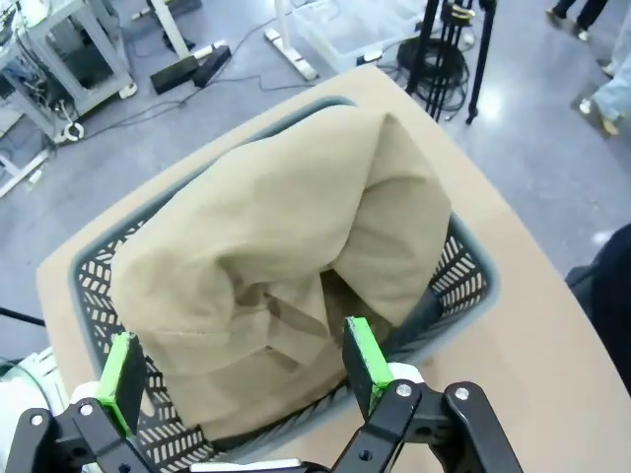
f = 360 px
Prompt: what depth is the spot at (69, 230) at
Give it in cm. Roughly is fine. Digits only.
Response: 128

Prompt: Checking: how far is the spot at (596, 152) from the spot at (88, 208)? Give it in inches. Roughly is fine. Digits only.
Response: 87

